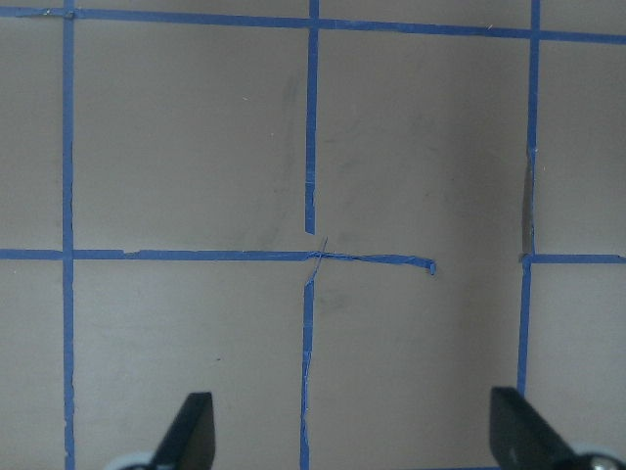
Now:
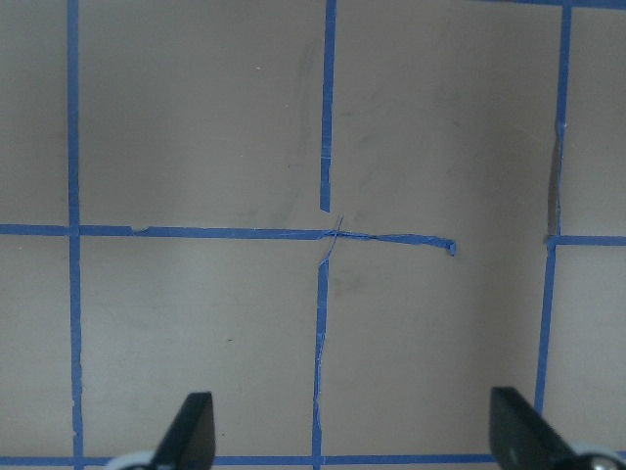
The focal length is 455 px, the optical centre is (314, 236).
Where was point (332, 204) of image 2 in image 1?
[316, 226]
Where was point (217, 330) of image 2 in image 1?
[207, 350]
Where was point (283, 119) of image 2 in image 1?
[269, 147]
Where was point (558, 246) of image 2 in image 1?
[532, 264]
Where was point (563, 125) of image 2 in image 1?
[534, 150]
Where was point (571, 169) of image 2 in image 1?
[543, 191]
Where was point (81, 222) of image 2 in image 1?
[75, 246]
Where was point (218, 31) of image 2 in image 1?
[207, 65]
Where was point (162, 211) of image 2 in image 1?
[154, 234]
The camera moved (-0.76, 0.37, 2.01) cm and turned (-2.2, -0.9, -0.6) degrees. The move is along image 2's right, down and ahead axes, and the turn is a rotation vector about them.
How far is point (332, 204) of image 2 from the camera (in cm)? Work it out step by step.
Same point in image 1: (316, 226)
Lens distortion: small
Corrected for the turn = (316, 226) rotated by (2.2, 0.9, 0.6) degrees = (323, 209)
Shift in x = 323 - 332 = -9 px, too small to triangulate
Depth ≈ 45.6 cm
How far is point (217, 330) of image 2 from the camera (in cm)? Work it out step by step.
Same point in image 1: (207, 350)
Lens distortion: small
Corrected for the turn = (207, 350) rotated by (2.2, 0.9, 0.6) degrees = (214, 330)
Shift in x = 214 - 217 = -3 px, too small to triangulate
Depth ≈ 46.3 cm
